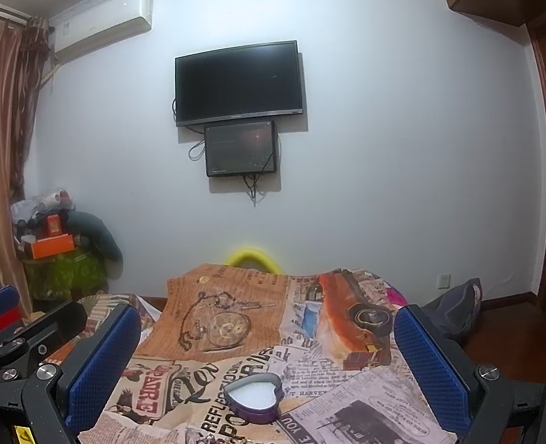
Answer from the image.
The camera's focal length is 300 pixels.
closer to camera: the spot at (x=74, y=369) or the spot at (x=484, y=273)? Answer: spot at (x=74, y=369)
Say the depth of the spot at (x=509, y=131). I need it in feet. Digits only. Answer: 4.7
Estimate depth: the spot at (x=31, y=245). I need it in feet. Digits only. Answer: 4.3
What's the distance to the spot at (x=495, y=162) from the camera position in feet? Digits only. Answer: 4.9
